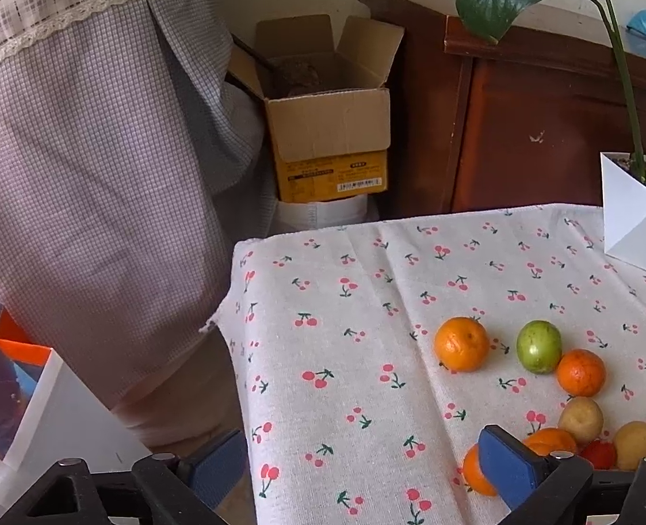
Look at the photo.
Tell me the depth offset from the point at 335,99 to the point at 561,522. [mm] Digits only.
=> -361
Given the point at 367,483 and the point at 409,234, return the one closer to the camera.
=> point at 367,483
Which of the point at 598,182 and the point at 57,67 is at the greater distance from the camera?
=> point at 598,182
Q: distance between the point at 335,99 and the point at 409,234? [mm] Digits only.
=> 175
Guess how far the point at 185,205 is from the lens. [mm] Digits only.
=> 371
